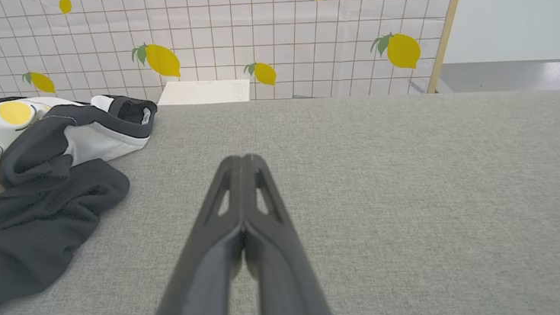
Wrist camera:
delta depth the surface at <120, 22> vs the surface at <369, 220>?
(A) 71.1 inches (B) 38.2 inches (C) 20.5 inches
C
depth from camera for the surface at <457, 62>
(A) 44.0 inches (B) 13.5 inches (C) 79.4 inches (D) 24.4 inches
A
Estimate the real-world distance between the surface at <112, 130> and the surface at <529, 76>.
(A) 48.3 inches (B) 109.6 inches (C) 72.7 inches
A
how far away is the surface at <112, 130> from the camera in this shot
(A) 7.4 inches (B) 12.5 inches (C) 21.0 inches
B
